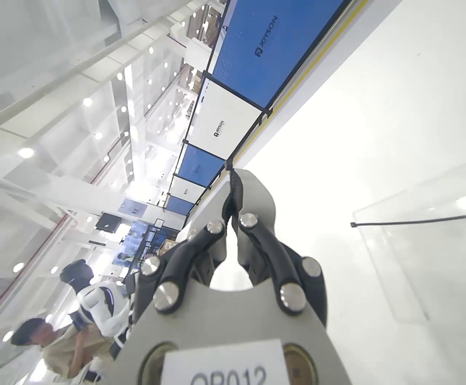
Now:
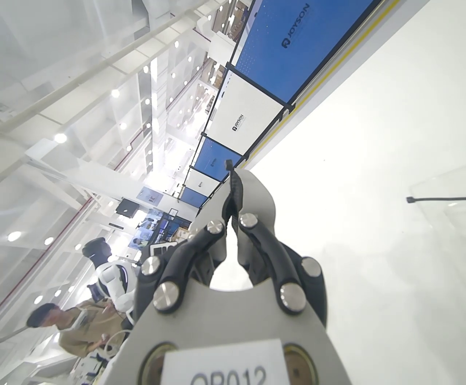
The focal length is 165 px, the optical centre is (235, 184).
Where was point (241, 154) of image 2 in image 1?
[225, 159]
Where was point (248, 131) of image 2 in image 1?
[229, 137]
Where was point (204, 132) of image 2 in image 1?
[185, 138]
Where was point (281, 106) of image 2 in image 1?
[260, 111]
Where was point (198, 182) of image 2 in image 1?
[183, 189]
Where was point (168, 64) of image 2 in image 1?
[144, 71]
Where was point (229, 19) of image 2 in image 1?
[203, 25]
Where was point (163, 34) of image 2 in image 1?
[136, 40]
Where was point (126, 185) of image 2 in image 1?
[105, 198]
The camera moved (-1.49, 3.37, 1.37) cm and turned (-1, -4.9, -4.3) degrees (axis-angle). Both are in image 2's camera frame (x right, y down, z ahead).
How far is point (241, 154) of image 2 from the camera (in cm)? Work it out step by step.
In image 1: (225, 159)
Lens distortion: small
Corrected for the turn = (225, 159) rotated by (1, 4.9, 4.3) degrees = (241, 156)
Shift in y = 156 - 154 = 2 px, too small to triangulate
Depth by eye ≈ 353.5 cm
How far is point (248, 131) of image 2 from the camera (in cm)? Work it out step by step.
In image 1: (229, 137)
Lens distortion: small
Corrected for the turn = (229, 137) rotated by (1, 4.9, 4.3) degrees = (247, 134)
Shift in y = 134 - 131 = 3 px, too small to triangulate
Depth by eye ≈ 302.0 cm
